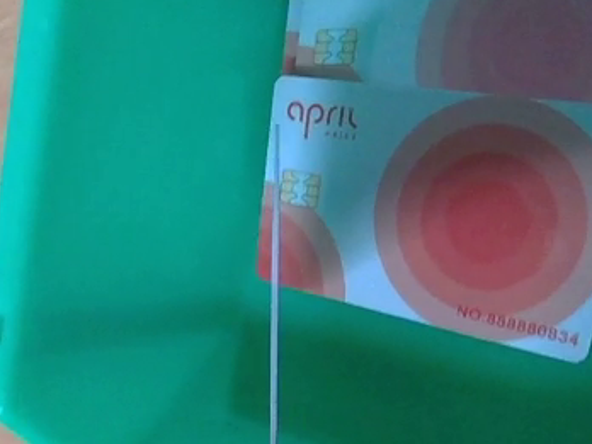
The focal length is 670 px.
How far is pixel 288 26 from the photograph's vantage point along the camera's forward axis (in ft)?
0.586

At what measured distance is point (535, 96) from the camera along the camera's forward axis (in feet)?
0.485

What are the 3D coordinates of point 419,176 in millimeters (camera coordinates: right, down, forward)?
(29, -10, 160)

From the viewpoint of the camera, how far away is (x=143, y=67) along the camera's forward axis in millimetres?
141

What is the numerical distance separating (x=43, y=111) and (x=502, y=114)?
9.5 cm

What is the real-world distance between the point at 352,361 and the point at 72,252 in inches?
3.05

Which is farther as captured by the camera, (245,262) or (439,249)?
(245,262)

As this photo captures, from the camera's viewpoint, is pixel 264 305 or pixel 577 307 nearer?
pixel 577 307

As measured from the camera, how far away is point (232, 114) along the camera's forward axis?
0.556 feet

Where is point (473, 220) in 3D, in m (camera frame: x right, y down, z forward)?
(0.040, 0.000, 0.154)

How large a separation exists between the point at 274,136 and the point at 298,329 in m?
0.051

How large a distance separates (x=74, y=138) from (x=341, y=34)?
0.075 meters

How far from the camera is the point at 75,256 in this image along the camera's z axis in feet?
0.437

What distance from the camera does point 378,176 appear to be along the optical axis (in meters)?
0.164

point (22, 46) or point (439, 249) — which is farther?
point (439, 249)

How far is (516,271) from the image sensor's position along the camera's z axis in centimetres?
14.9

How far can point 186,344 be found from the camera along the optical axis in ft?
0.550
